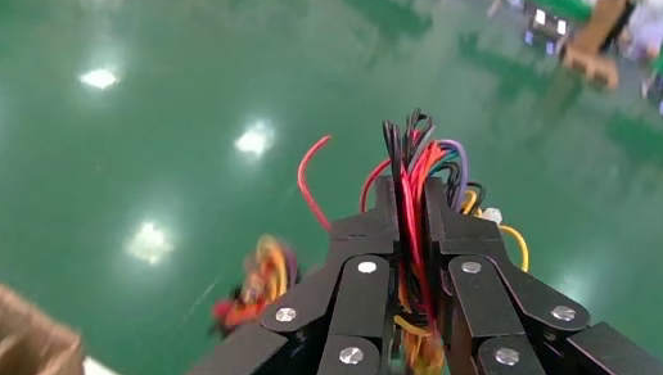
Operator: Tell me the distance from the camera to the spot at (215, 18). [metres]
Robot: about 3.60 m
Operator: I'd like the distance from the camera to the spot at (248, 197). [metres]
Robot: about 2.34 m
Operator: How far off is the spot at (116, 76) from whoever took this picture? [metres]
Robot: about 2.73 m
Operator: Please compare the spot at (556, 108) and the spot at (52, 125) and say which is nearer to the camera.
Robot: the spot at (52, 125)
